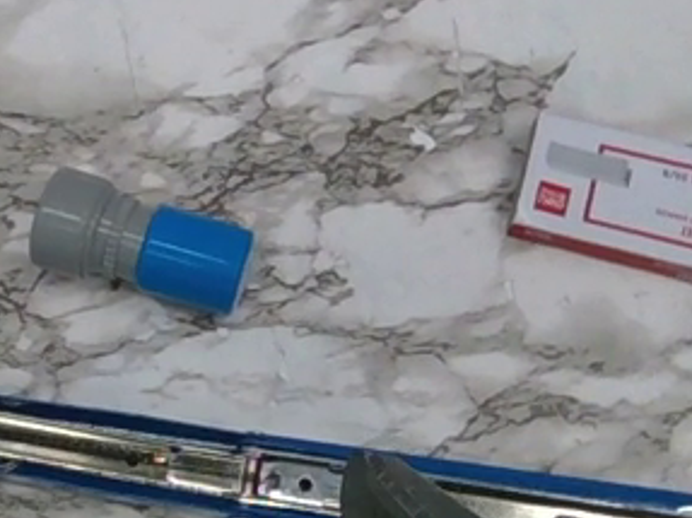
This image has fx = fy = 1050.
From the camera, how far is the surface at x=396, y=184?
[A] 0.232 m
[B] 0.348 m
[B] 0.348 m
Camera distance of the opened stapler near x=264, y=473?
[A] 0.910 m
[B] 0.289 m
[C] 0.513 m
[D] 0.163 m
[B] 0.289 m
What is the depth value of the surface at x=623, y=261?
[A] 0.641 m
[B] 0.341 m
[B] 0.341 m
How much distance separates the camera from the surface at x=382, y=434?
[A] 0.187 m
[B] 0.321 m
[B] 0.321 m
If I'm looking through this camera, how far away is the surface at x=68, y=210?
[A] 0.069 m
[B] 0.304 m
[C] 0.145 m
[B] 0.304 m
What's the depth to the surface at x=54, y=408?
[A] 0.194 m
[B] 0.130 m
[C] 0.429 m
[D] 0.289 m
[D] 0.289 m
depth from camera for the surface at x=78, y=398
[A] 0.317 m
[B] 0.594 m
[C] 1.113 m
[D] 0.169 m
[A] 0.317 m
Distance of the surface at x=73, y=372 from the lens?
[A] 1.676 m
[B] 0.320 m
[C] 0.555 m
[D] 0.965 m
[B] 0.320 m
